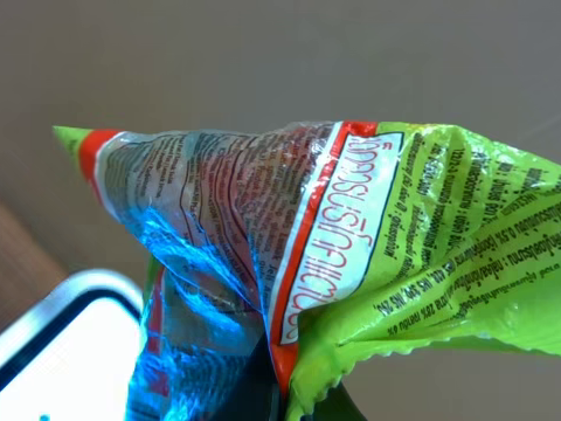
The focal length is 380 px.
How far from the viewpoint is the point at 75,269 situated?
0.252 m

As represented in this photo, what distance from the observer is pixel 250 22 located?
19.6 centimetres

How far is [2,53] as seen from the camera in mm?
221

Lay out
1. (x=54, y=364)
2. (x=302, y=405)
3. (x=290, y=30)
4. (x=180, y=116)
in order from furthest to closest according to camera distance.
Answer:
(x=180, y=116) > (x=290, y=30) > (x=54, y=364) > (x=302, y=405)

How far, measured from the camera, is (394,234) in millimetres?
74

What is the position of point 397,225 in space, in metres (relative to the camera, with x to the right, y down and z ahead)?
(0.023, 0.003, 0.074)

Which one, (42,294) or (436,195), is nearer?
(436,195)

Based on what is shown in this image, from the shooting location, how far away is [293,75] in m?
0.203

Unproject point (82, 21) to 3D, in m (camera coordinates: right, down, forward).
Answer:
(-0.108, -0.103, 0.208)

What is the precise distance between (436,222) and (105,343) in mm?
137

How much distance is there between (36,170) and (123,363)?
159 mm

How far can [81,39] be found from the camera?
212 mm

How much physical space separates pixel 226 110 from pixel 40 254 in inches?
5.81

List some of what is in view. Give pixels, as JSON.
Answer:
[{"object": "green bag", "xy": [422, 235]}]

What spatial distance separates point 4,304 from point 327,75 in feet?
0.699

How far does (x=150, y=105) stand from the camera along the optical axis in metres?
0.220

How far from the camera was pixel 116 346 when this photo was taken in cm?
15.5

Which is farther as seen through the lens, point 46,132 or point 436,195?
point 46,132
